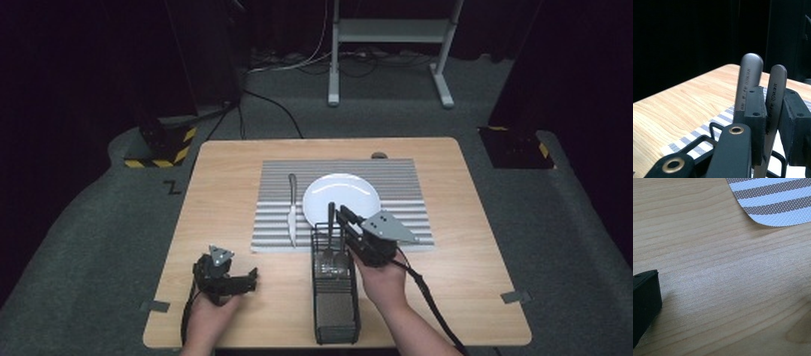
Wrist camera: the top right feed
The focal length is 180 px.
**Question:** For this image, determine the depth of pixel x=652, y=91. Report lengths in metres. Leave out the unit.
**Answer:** 1.297

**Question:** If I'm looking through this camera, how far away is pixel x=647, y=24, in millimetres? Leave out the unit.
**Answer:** 1151

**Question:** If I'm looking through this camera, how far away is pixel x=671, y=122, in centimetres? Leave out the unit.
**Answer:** 39.5

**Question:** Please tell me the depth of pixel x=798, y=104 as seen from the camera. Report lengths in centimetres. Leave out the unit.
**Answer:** 7.9

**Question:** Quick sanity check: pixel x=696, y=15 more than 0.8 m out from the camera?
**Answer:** Yes

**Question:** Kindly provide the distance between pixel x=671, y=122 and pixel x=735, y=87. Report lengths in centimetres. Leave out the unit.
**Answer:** 19.4

